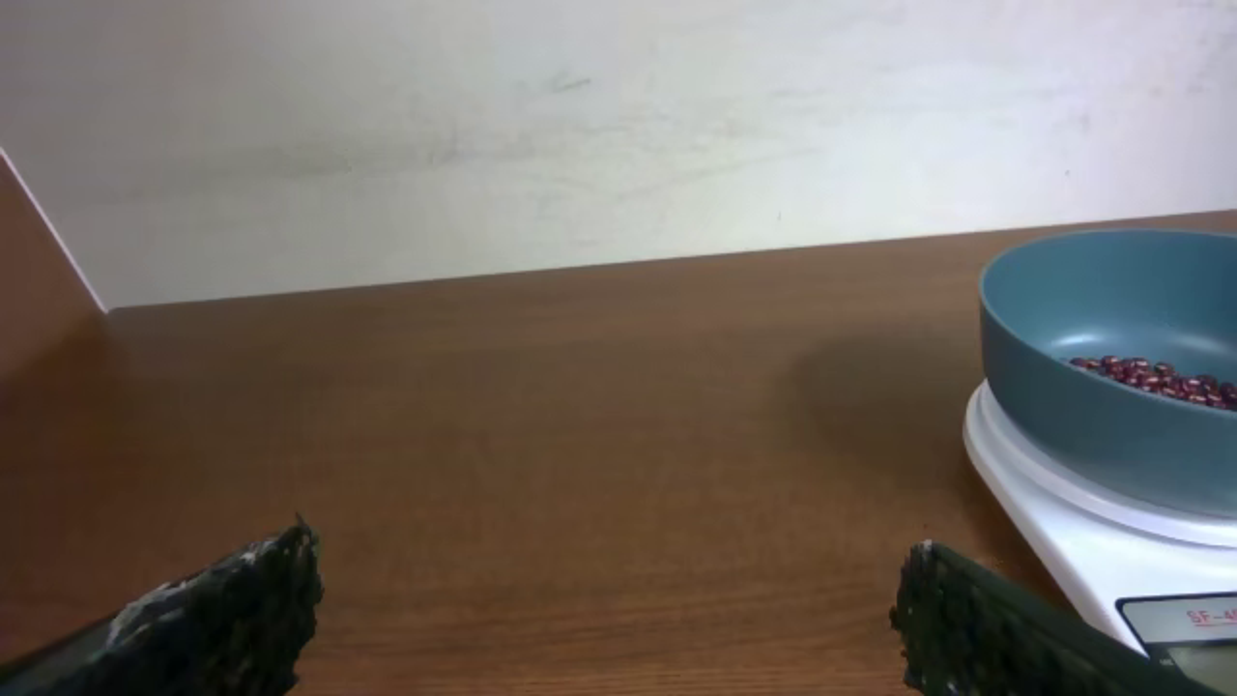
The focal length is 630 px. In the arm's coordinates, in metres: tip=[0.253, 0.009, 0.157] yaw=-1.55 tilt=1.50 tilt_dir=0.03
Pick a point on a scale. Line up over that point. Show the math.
Scale: pixel (1141, 557)
Spot straight below the gripper: below the image
Gap right in the image ≈ 0.197 m
Gap up in the image ≈ 0.111 m
Image right, in the arm's axes = (cos(yaw), sin(yaw)) = (cos(-1.55), sin(-1.55)) = (0.021, -1.000)
Image up, in the arm's axes = (-sin(yaw), cos(yaw)) = (1.000, 0.021)
Move = gap right * image right + gap up * image up = 0.197 * (0.021, -1.000) + 0.111 * (1.000, 0.021) = (0.115, -0.195) m
New position = tip + move = (0.253, 0.009) + (0.115, -0.195) = (0.368, -0.186) m
Length of the move = sqrt(0.115^2 + (-0.195)^2) = 0.226 m
Lined up before moving (within 0.02 m)? 0.226 >= 0.02, so no
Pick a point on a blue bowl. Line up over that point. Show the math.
Blue bowl: pixel (1123, 292)
Spot straight below the gripper: below the image
Gap right in the image ≈ 0.264 m
Gap up in the image ≈ 0.242 m
Image right, in the arm's axes = (cos(yaw), sin(yaw)) = (cos(-1.55), sin(-1.55)) = (0.021, -1.000)
Image up, in the arm's axes = (-sin(yaw), cos(yaw)) = (1.000, 0.021)
Move = gap right * image right + gap up * image up = 0.264 * (0.021, -1.000) + 0.242 * (1.000, 0.021) = (0.248, -0.259) m
New position = tip + move = (0.253, 0.009) + (0.248, -0.259) = (0.501, -0.250) m
Length of the move = sqrt(0.248^2 + (-0.259)^2) = 0.359 m
Lined up before moving (within 0.02 m)? 0.359 >= 0.02, so no
